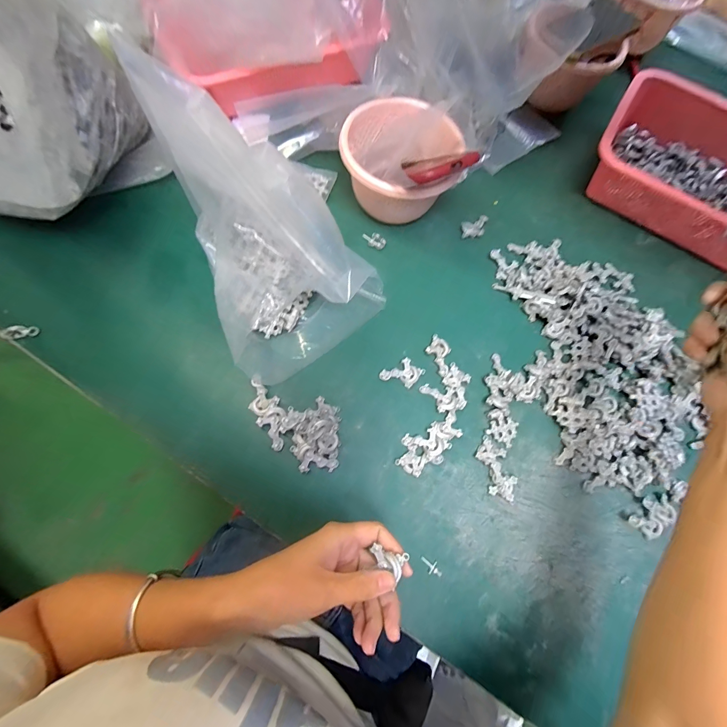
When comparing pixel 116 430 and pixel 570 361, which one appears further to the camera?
pixel 116 430

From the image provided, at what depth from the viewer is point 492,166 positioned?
0.522 m

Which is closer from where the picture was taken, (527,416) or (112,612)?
(112,612)

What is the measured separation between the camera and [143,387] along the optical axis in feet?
1.284

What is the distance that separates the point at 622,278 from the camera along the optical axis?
1.543ft

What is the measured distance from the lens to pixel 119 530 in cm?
99.4

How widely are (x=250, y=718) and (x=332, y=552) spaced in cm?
10.2

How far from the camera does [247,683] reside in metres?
0.230

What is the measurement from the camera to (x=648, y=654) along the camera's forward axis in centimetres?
21.8

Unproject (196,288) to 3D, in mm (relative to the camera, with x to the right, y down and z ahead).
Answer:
(-203, -91, 417)

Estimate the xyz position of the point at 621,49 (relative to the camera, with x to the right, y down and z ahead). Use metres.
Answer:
(0.387, -0.470, 0.505)

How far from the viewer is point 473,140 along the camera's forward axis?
0.498m

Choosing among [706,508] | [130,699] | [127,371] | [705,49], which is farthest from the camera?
[705,49]

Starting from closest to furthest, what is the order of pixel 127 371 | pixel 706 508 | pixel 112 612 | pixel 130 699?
pixel 130 699 < pixel 706 508 < pixel 112 612 < pixel 127 371

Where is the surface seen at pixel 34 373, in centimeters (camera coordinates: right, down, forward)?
(-106.6, 3.3, 111.3)

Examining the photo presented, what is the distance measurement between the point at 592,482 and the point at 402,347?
0.854ft

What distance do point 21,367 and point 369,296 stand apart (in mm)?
1316

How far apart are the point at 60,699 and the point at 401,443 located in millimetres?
299

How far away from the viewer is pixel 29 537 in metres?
0.986

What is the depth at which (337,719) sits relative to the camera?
0.311m

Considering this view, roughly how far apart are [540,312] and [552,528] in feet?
0.827

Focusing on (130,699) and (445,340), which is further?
(445,340)

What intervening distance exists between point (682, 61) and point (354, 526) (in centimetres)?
100.8
